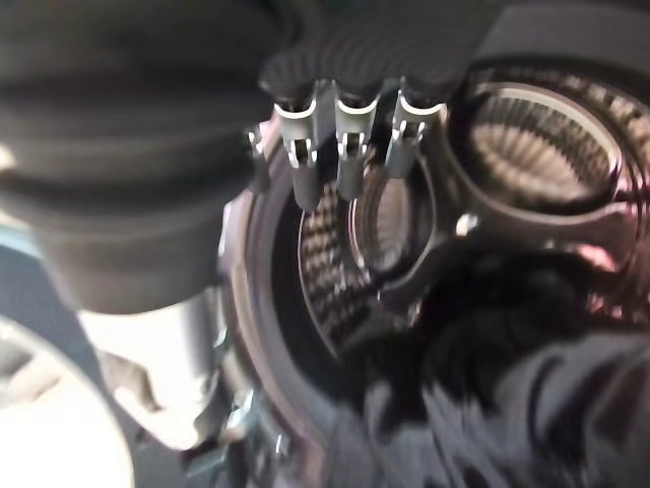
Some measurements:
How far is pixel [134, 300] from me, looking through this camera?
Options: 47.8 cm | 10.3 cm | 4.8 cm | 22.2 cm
10.3 cm

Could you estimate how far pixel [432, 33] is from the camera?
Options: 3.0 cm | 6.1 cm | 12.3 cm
6.1 cm

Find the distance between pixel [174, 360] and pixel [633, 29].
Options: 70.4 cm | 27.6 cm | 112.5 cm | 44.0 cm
27.6 cm

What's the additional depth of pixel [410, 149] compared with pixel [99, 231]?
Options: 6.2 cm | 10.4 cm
6.2 cm

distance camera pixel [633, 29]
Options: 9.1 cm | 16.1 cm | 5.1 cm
16.1 cm

